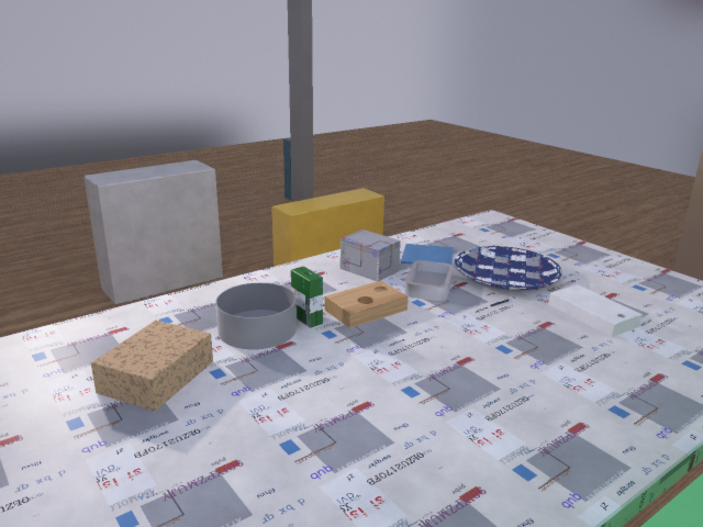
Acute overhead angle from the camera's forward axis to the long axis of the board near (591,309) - 32°
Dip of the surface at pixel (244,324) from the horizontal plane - 90°
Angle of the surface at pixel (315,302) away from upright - 0°
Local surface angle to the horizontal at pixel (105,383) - 90°
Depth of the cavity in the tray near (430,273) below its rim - 15mm
